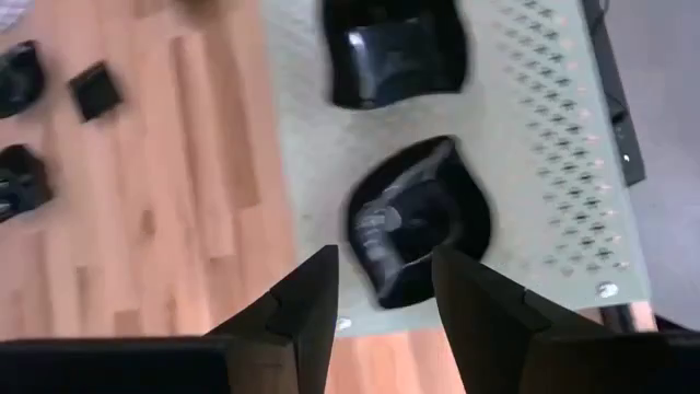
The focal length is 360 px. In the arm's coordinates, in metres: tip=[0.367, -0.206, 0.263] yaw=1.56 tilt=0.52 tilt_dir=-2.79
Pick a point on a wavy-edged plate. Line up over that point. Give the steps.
Wavy-edged plate: at (421, 219)
Going straight down, the gripper lands at: (411, 249)
Offset right in the image ≈ 0.006 m
Offset up in the image ≈ 0.018 m
Image right, in the arm's axes = (cos(yaw), sin(yaw)) = (cos(1.56), sin(1.56)) = (0.011, 1.000)
Image up, in the arm's axes = (-sin(yaw), cos(yaw)) = (-1.000, 0.011)
Move = offset right · image right + offset up · image up = 0.006 · (0.011, 1.000) + 0.018 · (-1.000, 0.011) = (-0.018, 0.006) m
Target = tip + move = (0.367, -0.206) + (-0.018, 0.006) = (0.349, -0.200) m
Distance to move = √((-0.018)² + 0.006²) = 0.019 m
Lined up to begin with (within 0.02 m)? 0.019 < 0.02, so yes
